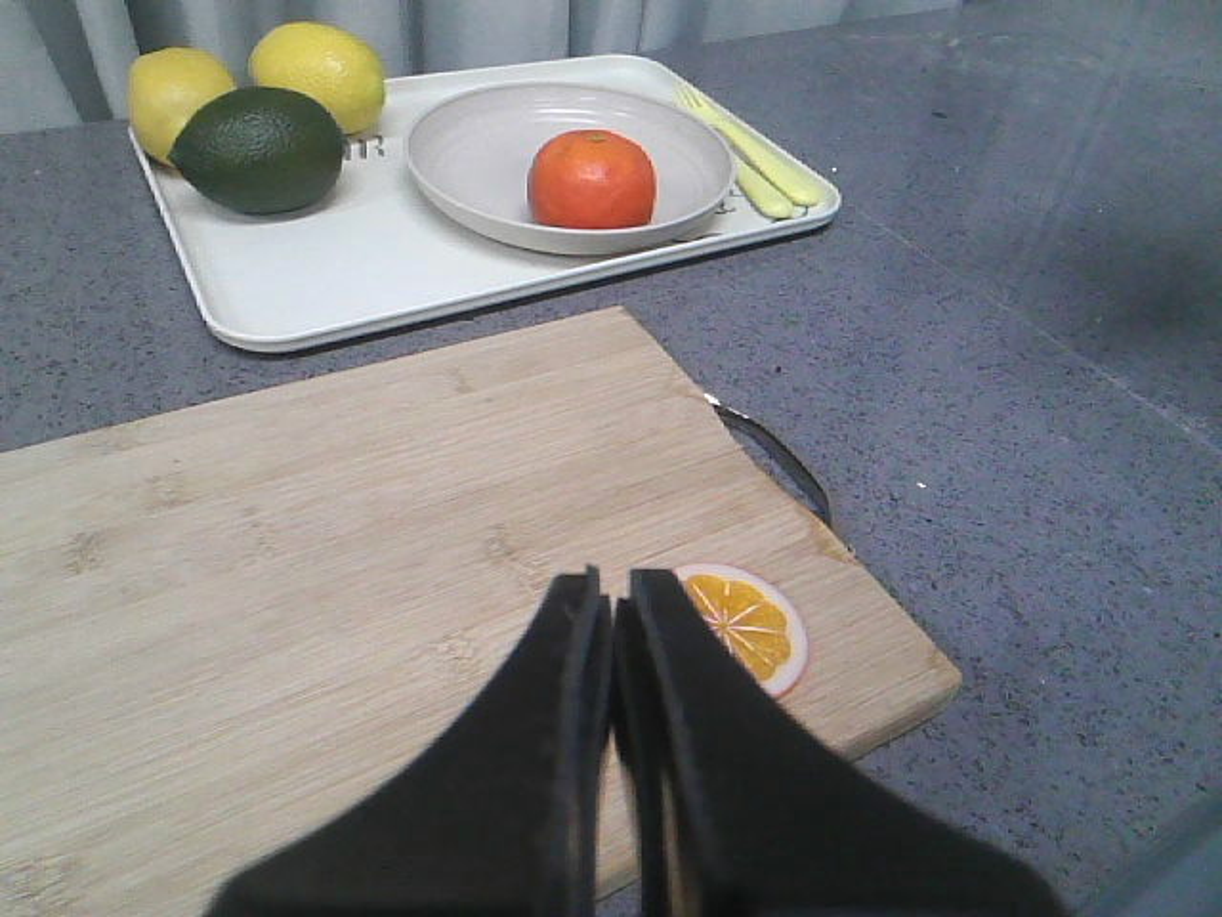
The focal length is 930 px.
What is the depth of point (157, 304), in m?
0.458
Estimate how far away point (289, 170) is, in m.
0.492
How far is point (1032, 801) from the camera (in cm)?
30.2
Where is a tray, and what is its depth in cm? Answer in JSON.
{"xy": [367, 262], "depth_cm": 49.8}
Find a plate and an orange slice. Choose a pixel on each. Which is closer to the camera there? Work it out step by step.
Plate: at (472, 148), depth ≈ 61.0 cm
Orange slice: at (753, 619), depth ≈ 32.1 cm
Comparison: 32.1 < 61.0
Closer: orange slice
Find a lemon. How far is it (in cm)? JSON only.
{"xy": [316, 58], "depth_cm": 55.3}
